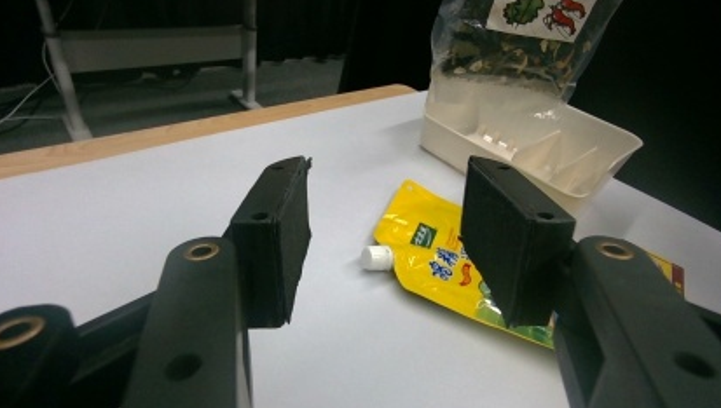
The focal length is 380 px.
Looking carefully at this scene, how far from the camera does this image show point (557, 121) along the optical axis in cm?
49.7

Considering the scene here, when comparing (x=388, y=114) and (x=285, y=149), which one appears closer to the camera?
(x=285, y=149)

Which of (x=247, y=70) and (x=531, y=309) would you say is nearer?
(x=531, y=309)

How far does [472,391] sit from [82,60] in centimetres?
178.2

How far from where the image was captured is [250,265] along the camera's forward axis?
81 mm

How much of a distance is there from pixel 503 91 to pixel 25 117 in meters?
1.904

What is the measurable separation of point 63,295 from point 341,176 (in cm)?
26.7

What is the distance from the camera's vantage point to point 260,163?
0.423 m

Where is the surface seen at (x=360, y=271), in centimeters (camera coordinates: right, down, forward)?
(0.0, 5.7, 32.2)

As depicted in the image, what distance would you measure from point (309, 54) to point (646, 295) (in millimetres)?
2830

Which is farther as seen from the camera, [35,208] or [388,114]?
[388,114]

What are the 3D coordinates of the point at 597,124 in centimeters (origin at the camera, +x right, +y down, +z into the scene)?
(29.6, -9.9, 46.7)

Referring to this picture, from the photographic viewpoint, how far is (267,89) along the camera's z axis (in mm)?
2206

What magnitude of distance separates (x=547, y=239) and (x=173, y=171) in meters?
0.380

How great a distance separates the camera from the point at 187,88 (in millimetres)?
2030

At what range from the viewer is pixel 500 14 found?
333mm

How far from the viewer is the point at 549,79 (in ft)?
1.279

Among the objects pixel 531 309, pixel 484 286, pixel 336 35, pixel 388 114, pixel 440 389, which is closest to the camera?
pixel 531 309

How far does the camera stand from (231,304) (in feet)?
0.201

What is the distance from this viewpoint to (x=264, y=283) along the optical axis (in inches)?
3.23

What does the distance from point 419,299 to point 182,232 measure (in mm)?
205

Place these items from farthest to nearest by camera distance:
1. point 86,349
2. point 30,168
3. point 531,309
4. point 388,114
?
point 388,114 > point 30,168 > point 531,309 > point 86,349

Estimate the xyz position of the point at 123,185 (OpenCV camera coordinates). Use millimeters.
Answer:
(-220, -17, 351)
